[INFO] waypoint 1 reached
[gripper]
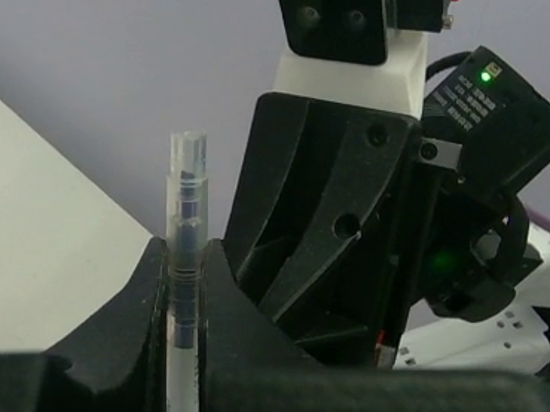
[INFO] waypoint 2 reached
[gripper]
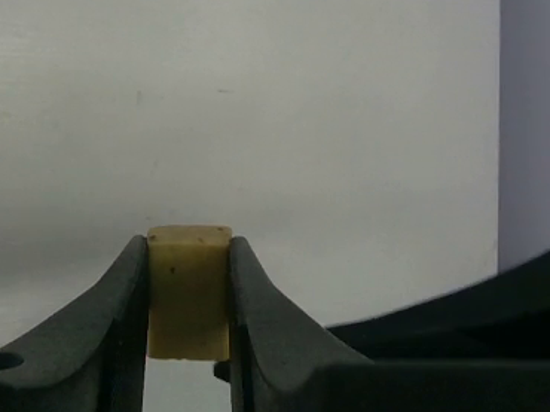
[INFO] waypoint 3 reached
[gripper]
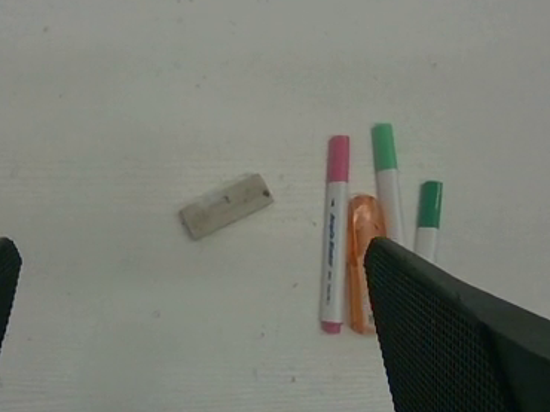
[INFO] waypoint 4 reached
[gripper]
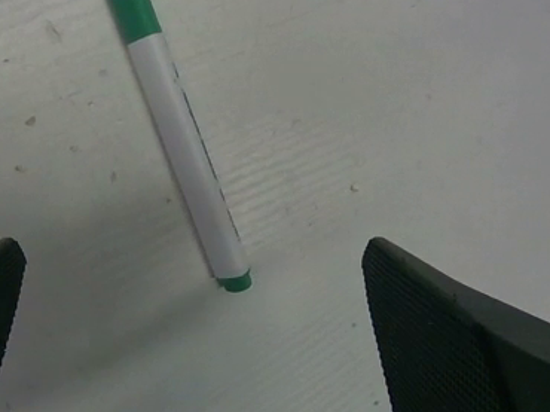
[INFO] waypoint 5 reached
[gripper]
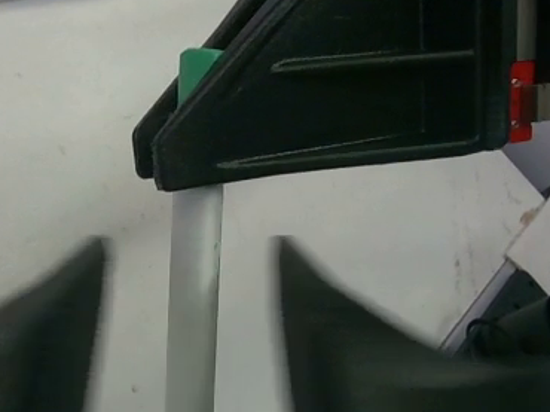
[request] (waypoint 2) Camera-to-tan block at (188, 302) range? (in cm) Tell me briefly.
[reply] Depth: 13.9 centimetres.
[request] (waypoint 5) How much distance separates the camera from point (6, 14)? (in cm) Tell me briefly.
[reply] Somewhere near 40.3 centimetres.
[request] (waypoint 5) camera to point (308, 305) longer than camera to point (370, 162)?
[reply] No.
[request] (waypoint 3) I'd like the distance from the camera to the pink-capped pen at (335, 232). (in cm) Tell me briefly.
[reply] Close to 36.5 centimetres.
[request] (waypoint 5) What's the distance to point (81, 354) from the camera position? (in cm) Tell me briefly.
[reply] Looks like 11.0 centimetres.
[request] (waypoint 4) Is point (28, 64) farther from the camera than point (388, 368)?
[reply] Yes.
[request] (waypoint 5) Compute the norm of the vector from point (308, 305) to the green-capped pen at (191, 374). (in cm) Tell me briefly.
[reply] Looks like 6.3 centimetres.
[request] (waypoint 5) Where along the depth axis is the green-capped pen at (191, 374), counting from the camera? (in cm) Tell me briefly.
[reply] Approximately 15.1 centimetres.
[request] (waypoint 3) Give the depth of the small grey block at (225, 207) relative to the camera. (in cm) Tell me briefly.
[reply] I'd estimate 34.9 centimetres.
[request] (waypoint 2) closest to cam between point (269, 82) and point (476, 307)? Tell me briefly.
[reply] Point (476, 307).
